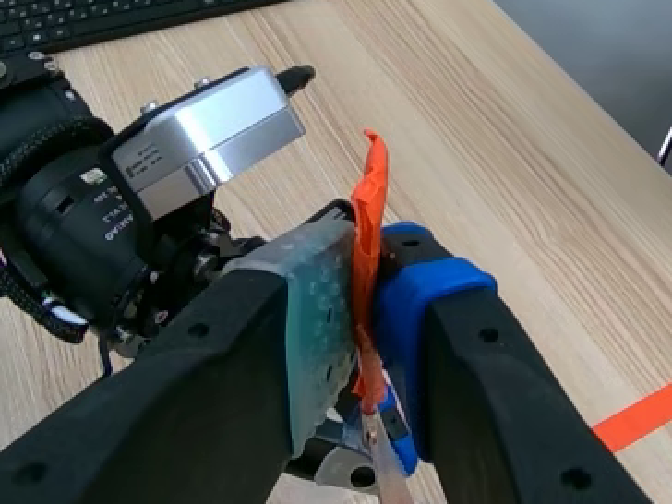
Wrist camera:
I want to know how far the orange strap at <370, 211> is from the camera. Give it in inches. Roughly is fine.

5 in

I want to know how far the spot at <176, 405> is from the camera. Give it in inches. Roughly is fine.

3 in

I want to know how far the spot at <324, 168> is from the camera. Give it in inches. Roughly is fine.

23 in

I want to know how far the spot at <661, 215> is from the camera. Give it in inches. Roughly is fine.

21 in

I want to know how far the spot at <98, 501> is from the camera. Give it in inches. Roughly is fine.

3 in

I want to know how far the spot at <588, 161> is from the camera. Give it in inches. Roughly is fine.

23 in

